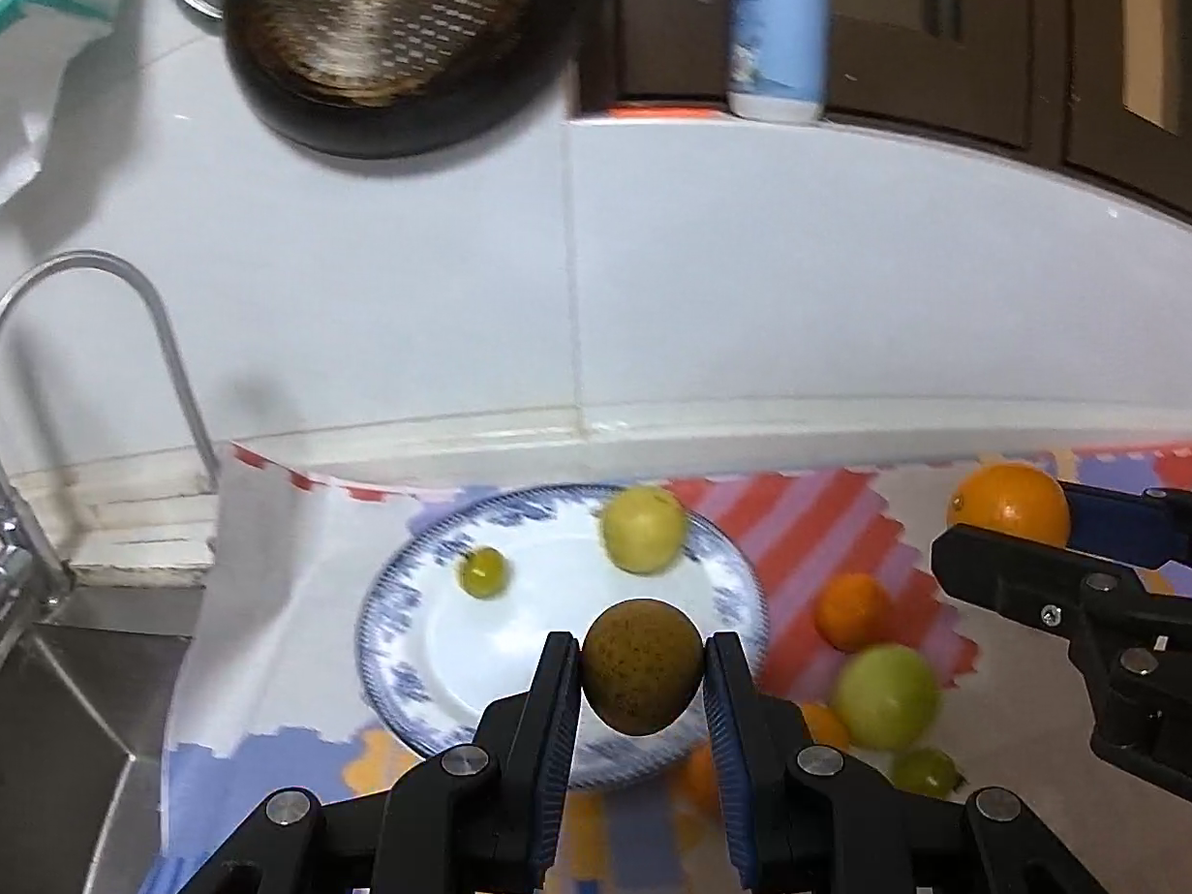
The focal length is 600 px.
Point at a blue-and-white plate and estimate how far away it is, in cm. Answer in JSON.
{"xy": [416, 616], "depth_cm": 30.8}
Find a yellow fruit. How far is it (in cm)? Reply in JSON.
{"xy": [644, 531], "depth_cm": 31.9}
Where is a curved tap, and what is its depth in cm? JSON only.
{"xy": [166, 324], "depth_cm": 23.1}
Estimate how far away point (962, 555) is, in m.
0.130
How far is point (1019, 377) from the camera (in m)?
0.405
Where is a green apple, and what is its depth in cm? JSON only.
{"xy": [889, 695], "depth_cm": 22.2}
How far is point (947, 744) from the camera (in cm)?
24.2
